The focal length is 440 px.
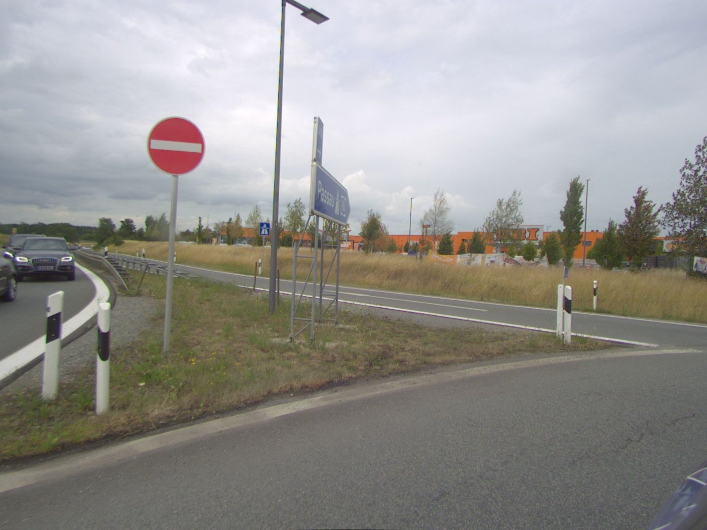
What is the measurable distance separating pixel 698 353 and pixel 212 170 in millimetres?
8396

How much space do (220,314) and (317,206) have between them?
4034mm

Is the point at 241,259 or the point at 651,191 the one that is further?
the point at 241,259

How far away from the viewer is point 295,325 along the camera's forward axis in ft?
27.8

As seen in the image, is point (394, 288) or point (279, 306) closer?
point (279, 306)

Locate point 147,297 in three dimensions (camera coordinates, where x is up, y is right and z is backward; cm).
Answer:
(-87, -576, -1223)

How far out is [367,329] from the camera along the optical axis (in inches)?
336

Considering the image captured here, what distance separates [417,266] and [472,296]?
8.70 meters

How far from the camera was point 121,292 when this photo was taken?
42.4ft

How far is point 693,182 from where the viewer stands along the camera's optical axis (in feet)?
84.1

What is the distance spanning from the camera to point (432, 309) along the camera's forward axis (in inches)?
464

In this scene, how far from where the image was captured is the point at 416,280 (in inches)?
938

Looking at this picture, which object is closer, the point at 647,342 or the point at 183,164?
the point at 183,164

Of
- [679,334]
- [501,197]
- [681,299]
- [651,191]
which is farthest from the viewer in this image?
[501,197]

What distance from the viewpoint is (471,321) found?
10158 mm

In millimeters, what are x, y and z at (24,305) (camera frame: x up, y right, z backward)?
(-887, -7412, -9810)

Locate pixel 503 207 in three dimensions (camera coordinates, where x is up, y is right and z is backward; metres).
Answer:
(4.66, 12.77, -37.31)

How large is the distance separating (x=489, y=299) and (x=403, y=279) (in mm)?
6886

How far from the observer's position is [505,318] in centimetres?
1073

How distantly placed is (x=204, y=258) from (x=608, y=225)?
39419 millimetres

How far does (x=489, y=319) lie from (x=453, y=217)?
38.4 metres

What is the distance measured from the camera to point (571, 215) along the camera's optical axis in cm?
3040

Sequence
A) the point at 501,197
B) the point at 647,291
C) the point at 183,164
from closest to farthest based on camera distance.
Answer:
the point at 183,164 → the point at 647,291 → the point at 501,197
